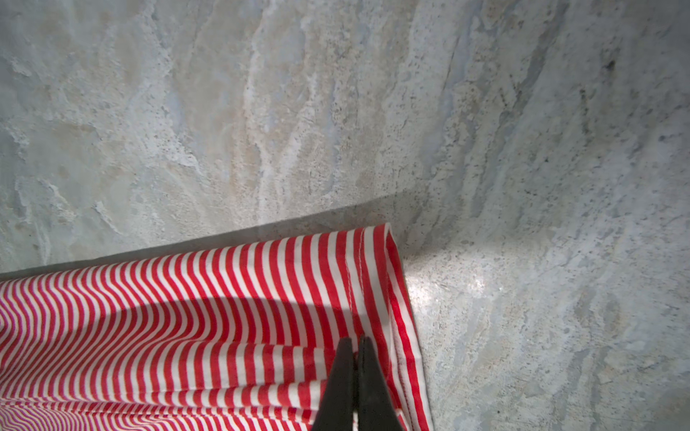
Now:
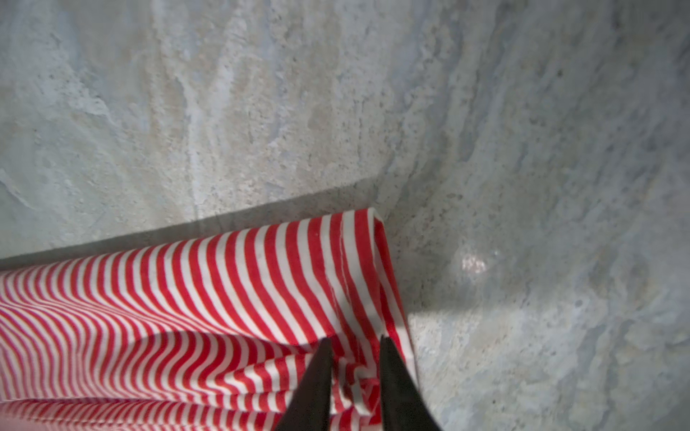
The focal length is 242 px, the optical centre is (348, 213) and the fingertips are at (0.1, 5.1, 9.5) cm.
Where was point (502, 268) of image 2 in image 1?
[505, 299]
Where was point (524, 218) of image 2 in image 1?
[521, 262]
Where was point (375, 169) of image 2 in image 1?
[406, 219]
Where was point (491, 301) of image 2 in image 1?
[496, 326]
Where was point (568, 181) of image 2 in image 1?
[555, 236]
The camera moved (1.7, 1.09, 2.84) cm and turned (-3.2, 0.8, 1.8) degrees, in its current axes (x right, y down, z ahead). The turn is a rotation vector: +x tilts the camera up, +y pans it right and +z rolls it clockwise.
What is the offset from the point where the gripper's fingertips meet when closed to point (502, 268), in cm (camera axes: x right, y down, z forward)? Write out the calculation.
Match in image 1: (505, 299)
Lens distortion: small, but non-square pixels can throw off triangulation
Estimated depth ≈ 9.6 cm
Right of the camera ≈ 6.1 cm
Down from the camera ≈ 2.0 cm
Offset = (right, down, depth) - fingertips = (6.1, 2.0, 9.6) - (0.1, 5.1, 9.5) = (6.0, -3.1, 0.1) cm
Would the fingertips close on that exact spot? no
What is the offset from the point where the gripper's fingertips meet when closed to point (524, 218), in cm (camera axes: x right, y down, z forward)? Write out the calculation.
Match in image 1: (521, 262)
Lens distortion: small, but non-square pixels can throw off triangulation
Estimated depth ≈ 8.9 cm
Right of the camera = (x - centre x) * depth / focal length = (524 - 348) * 8.9 / 242 = 6.5 cm
Down from the camera = (y - centre y) * depth / focal length = (218 - 213) * 8.9 / 242 = 0.2 cm
Offset = (right, down, depth) - fingertips = (6.5, 0.2, 8.9) - (0.1, 5.1, 9.5) = (6.4, -4.9, -0.6) cm
Would the fingertips close on that exact spot? no
